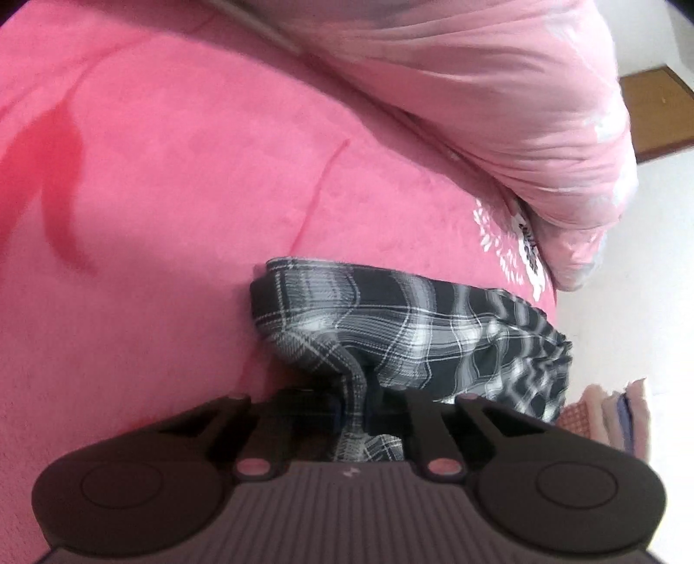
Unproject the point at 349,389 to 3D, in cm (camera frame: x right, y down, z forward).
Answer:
(0.0, 3.2, 11.4)

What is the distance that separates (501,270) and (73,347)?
0.398 meters

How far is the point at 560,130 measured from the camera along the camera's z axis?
0.193m

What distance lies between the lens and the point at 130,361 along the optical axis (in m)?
0.087

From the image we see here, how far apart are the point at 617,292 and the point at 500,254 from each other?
1.335 metres

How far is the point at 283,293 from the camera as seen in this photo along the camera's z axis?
4.68 inches

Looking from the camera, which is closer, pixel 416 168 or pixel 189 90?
pixel 189 90

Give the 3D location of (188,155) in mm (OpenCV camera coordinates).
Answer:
(-67, -61, 115)

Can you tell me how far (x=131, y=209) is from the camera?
9.5cm

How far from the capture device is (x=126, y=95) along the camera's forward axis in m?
0.094

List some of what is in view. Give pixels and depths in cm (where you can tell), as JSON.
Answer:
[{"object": "pale pink quilt", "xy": [498, 109], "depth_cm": 17.5}, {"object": "checked garment", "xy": [412, 329]}, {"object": "pink bed", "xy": [174, 195], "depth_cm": 10.9}]

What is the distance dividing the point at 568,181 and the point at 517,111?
0.478 ft

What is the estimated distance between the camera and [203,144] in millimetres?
120

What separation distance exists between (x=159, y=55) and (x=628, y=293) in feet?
5.694

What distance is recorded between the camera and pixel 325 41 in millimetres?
140

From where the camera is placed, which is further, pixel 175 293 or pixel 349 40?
pixel 349 40

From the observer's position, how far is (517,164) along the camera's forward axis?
10.06 inches

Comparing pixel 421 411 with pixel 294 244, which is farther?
pixel 294 244
